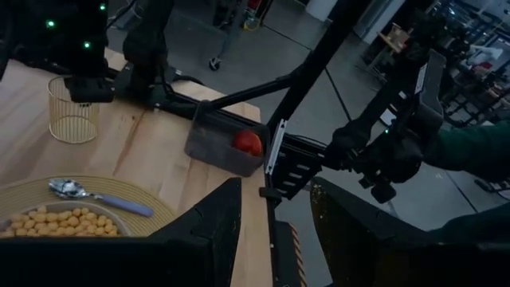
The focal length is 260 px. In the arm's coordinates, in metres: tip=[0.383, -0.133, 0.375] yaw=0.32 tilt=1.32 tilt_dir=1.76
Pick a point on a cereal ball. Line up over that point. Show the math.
Cereal ball: pixel (29, 226)
Spot straight below the gripper: below the image
Gap right in the image ~ -0.174 m
Gap up in the image ~ 0.119 m
Image right, in the arm's axes = (cos(yaw), sin(yaw)) = (cos(0.32), sin(0.32)) = (0.949, 0.315)
Image up, in the arm's axes = (-sin(yaw), cos(yaw)) = (-0.315, 0.949)
Move = gap right * image right + gap up * image up = -0.174 * (0.949, 0.315) + 0.119 * (-0.315, 0.949) = (-0.203, 0.058) m
New position = tip + move = (0.383, -0.133) + (-0.203, 0.058) = (0.180, -0.075) m
Distance to move = sqrt((-0.203)**2 + 0.058**2) = 0.211 m
Already lined up (within 0.02 m)? 0.211 >= 0.02, so no
